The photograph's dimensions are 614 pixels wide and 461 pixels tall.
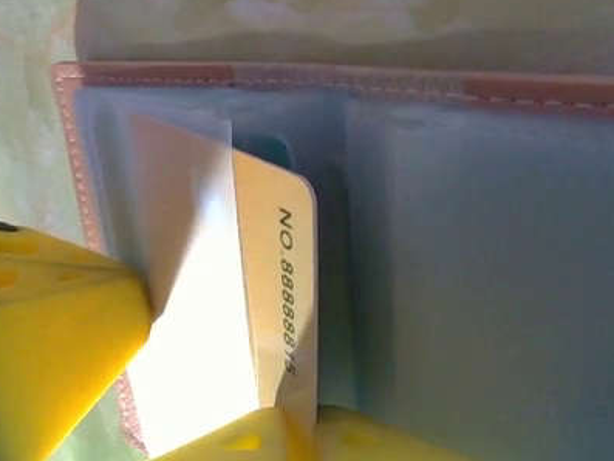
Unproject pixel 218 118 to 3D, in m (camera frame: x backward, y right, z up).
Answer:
(-0.090, -0.013, 0.017)

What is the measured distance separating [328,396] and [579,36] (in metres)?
0.06

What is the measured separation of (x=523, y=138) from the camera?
6.6cm

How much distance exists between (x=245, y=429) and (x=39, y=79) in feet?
0.36

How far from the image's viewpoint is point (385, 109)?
78 millimetres

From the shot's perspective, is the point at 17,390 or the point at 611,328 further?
the point at 17,390

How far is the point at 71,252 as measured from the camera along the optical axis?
4.95 inches

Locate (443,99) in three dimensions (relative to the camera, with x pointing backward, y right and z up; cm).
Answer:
(-7.5, 1.7, 1.6)

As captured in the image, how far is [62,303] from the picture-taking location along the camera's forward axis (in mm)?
107

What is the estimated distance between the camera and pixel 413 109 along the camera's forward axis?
0.07m

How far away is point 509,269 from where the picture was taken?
0.239 ft

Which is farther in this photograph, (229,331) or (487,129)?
(229,331)

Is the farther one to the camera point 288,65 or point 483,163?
point 288,65

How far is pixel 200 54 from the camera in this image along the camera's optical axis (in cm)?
10.6

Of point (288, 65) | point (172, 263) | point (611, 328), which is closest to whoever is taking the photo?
point (611, 328)

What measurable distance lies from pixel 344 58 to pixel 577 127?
0.04 m

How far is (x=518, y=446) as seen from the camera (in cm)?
8.2

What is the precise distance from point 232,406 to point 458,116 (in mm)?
72

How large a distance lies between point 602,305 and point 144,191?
3.20 inches

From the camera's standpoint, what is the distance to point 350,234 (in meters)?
0.09

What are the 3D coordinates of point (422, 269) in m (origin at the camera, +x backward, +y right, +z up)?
(-0.081, 0.015, -0.005)

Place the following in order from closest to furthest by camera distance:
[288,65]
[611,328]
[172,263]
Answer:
[611,328] → [288,65] → [172,263]

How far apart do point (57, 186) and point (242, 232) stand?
0.299ft
